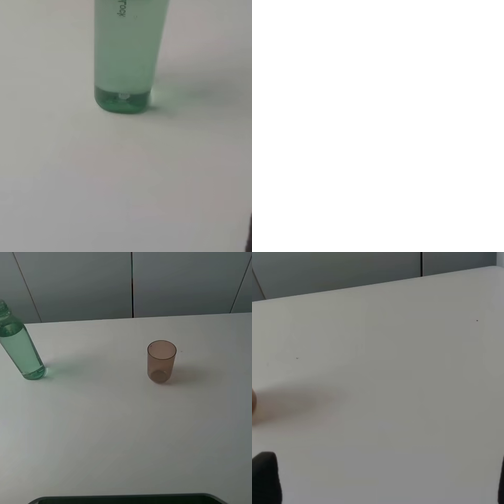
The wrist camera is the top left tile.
- camera depth of the bottle located at x=129, y=47 (meters): 0.385
- estimated depth of the surface at x=75, y=15 (meters): 0.575
- nearer to lens (the surface at x=165, y=59 / the surface at x=46, y=212): surface at x=46, y=212
- range the surface at x=75, y=15 to the bottle located at x=129, y=47 (meters): 0.217
- less depth (the surface at x=22, y=210 vs the surface at x=175, y=83): surface at x=22, y=210
- the surface at x=231, y=120 camera distance (meters): 0.473
